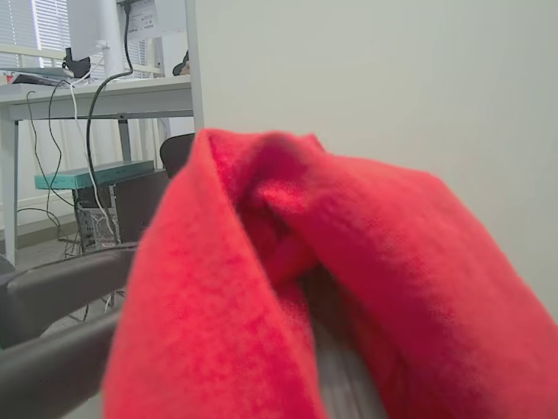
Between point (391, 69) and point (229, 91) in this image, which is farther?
point (229, 91)

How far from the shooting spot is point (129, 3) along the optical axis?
3.313 feet

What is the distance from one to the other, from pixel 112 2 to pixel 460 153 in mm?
945

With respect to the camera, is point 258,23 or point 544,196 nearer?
point 544,196

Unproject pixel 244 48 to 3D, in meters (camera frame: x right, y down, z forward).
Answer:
(-0.069, -0.315, 0.716)

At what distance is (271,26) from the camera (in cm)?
68.1

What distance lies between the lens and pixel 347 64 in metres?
0.64

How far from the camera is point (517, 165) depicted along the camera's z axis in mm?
578

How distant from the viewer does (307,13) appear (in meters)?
0.65

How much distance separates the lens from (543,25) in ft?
1.70

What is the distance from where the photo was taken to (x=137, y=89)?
0.92 meters

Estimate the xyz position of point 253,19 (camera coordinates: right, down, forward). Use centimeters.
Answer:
(-5.0, -36.3, 69.4)

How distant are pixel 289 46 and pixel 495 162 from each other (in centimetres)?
40.7

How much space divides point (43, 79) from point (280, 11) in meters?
0.87

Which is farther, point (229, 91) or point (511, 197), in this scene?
point (229, 91)

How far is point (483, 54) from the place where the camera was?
1.830 feet

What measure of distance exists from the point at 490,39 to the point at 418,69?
0.360 ft

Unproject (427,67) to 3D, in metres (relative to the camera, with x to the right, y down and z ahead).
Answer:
(0.240, -0.231, 0.594)

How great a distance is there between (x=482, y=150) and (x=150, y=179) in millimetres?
1394

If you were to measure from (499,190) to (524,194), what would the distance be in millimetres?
36

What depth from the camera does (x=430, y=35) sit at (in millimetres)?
580
